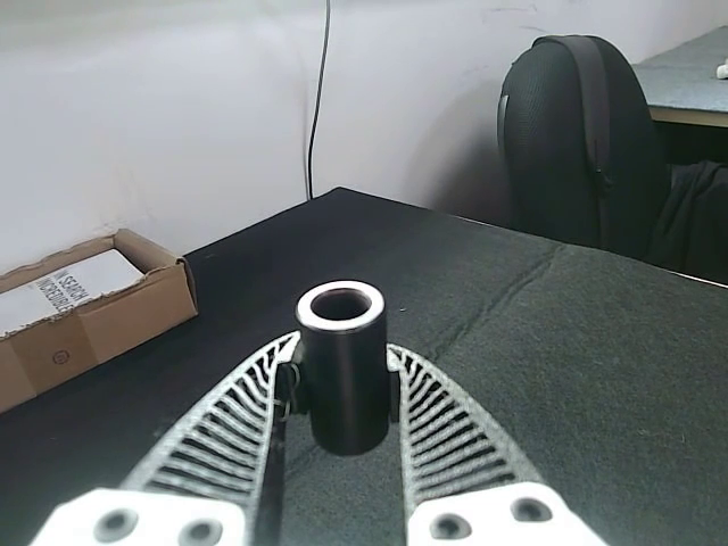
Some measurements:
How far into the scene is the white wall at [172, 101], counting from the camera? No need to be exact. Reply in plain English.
The camera's distance to the white wall at [172, 101] comes out to 49cm.
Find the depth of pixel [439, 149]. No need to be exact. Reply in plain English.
Pixel [439, 149] lies at roughly 79cm from the camera.
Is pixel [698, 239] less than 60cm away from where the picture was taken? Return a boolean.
False
